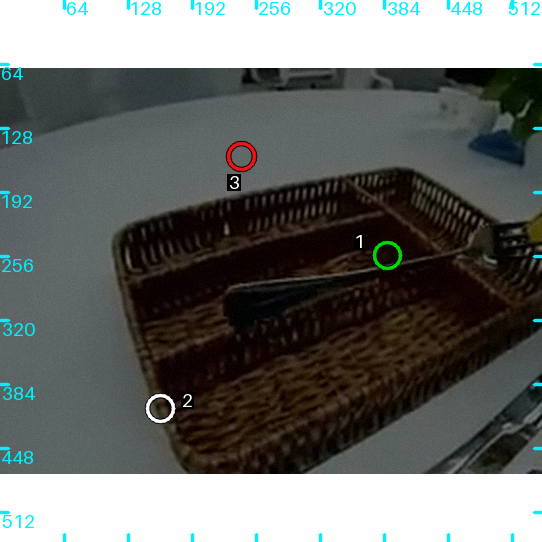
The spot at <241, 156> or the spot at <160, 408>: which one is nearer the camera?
spot at <160, 408>

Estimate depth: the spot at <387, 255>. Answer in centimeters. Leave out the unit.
39.2

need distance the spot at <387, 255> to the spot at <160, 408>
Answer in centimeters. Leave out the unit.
26.9

